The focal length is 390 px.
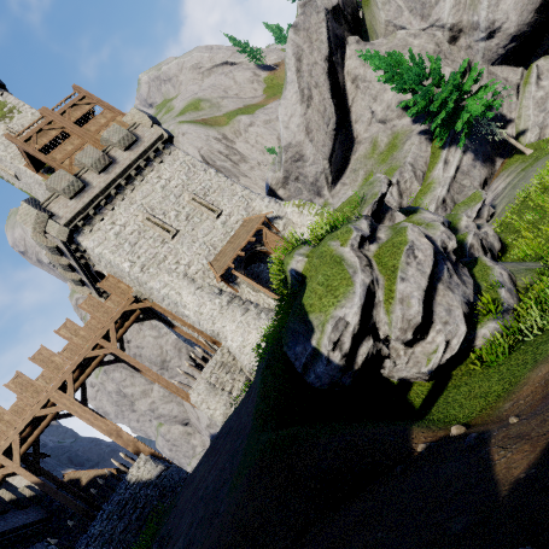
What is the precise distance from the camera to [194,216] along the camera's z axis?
2665cm

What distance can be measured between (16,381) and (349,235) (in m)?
22.6

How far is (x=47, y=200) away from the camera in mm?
25105

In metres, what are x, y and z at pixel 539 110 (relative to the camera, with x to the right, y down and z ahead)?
(20.02, -12.31, 28.93)

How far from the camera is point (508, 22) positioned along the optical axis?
1130 inches

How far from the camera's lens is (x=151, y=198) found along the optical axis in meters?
26.8

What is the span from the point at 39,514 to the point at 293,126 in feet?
116

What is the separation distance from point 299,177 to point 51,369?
2462cm

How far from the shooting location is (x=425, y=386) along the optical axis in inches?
395

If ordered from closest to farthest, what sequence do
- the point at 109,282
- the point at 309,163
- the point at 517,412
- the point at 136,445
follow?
the point at 517,412
the point at 136,445
the point at 109,282
the point at 309,163

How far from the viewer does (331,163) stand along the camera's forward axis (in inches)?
1344

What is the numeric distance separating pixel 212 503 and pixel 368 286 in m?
6.93

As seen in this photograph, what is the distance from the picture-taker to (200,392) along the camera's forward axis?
78.7 feet

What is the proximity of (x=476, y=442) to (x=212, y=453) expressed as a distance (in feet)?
41.6

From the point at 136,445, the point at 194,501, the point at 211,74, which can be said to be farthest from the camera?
the point at 211,74

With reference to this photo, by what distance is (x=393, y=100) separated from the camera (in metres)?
32.9

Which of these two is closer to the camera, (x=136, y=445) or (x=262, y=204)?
(x=136, y=445)

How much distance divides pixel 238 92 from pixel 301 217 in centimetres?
4588

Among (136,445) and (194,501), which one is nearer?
(194,501)

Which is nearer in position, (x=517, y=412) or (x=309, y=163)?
(x=517, y=412)

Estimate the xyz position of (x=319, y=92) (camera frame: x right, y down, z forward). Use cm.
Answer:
(387, -1546, 3359)

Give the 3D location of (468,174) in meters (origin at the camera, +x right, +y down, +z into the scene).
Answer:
(14.29, -7.31, 28.17)

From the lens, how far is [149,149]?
91.9 ft
